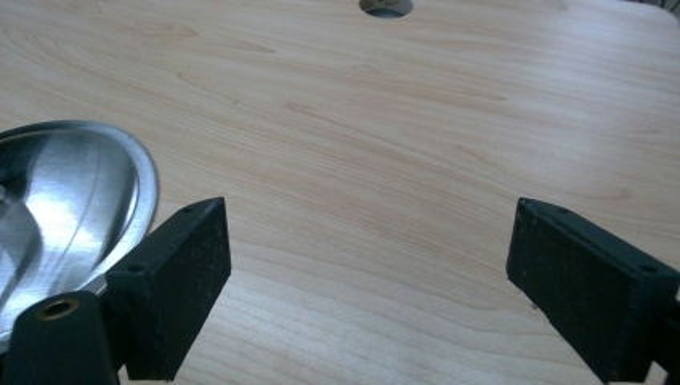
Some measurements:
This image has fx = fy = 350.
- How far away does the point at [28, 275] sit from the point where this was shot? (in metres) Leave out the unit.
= 0.168
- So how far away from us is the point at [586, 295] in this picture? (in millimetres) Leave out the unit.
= 73
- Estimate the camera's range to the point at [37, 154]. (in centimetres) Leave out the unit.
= 20.8
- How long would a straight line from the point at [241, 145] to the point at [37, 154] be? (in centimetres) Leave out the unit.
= 12.0
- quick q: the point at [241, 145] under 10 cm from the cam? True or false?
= False
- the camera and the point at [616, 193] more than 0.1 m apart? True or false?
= True
